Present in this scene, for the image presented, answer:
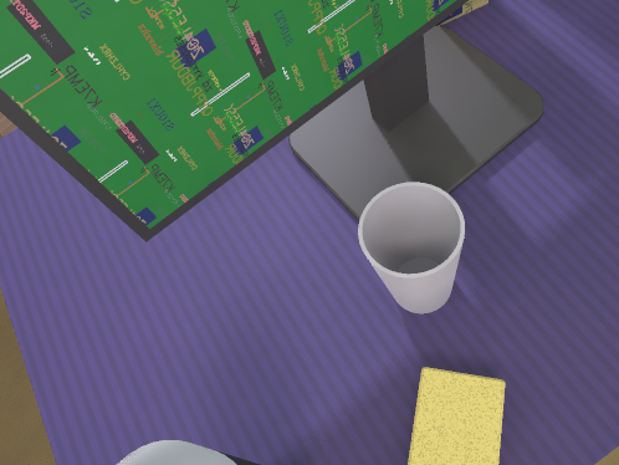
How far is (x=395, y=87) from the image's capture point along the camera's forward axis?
0.537m

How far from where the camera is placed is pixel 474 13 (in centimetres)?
63.8

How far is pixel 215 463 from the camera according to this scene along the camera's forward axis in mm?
307

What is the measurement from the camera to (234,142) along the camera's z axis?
0.443m

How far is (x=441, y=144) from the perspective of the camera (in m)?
0.562

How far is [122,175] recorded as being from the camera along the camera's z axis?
0.401 metres

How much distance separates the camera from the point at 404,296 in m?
0.458

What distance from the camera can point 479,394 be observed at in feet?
1.421
